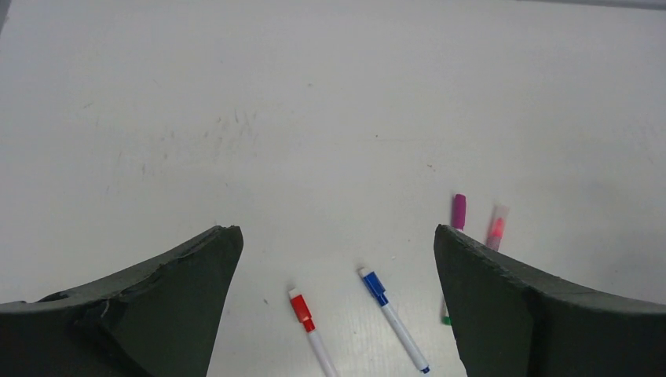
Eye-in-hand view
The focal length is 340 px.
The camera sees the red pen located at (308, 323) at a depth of 310 mm.
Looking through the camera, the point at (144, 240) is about 327 mm away.
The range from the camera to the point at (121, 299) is 73 mm.
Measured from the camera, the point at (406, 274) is 350 mm away.
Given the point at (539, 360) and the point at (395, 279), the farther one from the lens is the point at (395, 279).
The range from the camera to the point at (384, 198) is 379 mm.
